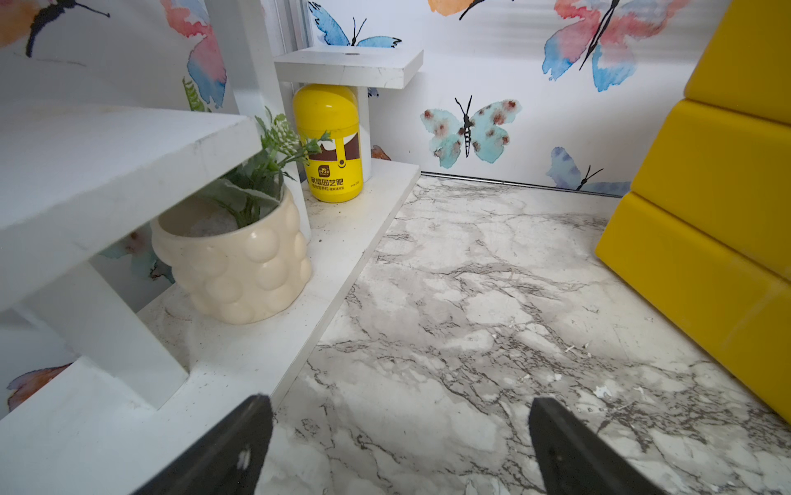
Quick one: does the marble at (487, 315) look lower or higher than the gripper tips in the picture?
higher
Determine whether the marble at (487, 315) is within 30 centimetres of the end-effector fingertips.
yes
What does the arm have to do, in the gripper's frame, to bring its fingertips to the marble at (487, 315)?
8.0 centimetres right / 7.3 centimetres down / 13.9 centimetres forward
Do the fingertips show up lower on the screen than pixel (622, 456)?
no
